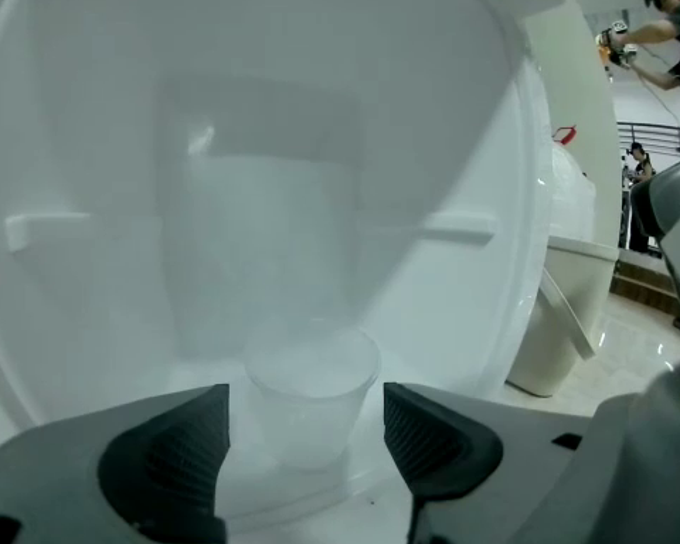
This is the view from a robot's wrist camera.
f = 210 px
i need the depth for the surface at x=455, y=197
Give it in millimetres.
143
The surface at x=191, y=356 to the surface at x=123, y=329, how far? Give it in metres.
0.068
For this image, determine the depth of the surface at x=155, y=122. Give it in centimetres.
11.2
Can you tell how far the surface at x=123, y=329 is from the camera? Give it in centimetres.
11.8
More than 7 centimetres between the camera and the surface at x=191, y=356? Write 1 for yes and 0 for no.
1
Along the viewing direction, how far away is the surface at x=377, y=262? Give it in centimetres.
21.1
